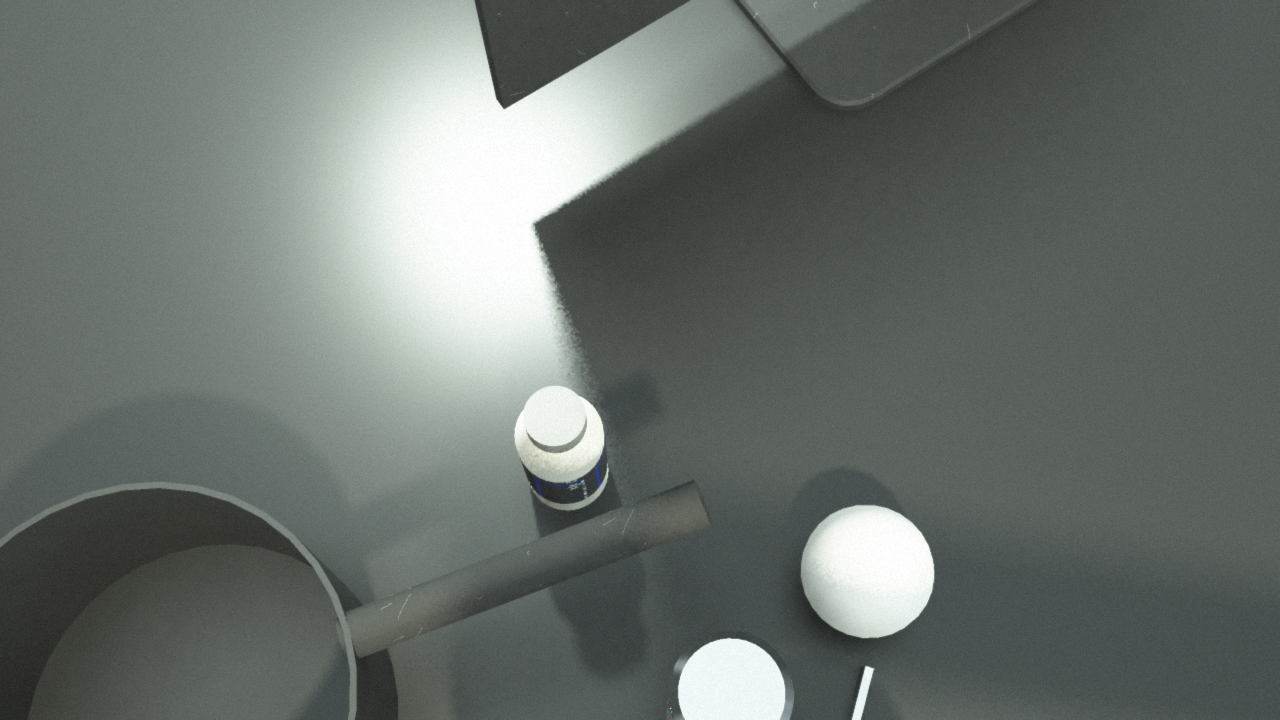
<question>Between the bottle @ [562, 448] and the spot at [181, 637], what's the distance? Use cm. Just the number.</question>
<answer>23.7</answer>
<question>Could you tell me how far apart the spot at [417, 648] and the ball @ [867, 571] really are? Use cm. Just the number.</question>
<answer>23.9</answer>
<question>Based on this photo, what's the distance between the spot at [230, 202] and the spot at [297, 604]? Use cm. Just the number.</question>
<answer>24.6</answer>
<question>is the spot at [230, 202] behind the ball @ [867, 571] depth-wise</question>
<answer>Yes.</answer>
